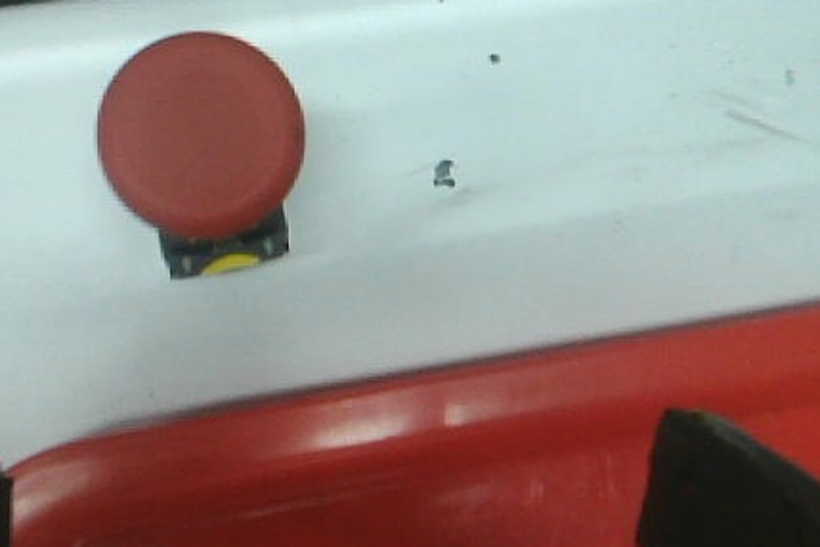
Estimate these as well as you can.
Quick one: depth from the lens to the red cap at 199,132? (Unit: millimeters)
~180 mm
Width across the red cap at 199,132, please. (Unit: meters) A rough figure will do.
~0.04 m
